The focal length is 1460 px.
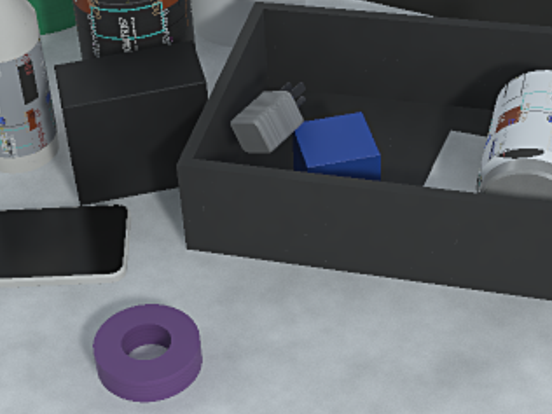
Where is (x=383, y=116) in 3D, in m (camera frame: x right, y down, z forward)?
(0.080, -0.068, 1.108)

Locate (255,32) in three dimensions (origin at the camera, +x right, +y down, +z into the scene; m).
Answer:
(-0.015, -0.129, 1.085)

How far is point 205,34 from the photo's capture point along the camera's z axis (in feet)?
3.94

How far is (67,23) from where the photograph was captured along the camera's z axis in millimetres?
1226

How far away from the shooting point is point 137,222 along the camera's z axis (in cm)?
103.3

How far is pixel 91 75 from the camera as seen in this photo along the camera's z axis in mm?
1019

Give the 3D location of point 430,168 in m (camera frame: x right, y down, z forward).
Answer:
(0.110, -0.027, 1.058)

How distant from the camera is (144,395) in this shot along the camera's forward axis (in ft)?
2.95

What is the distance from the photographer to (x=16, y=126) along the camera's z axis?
1056 millimetres

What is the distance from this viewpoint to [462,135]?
108.0 cm

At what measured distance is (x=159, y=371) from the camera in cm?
89.6

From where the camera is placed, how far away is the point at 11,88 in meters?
1.03
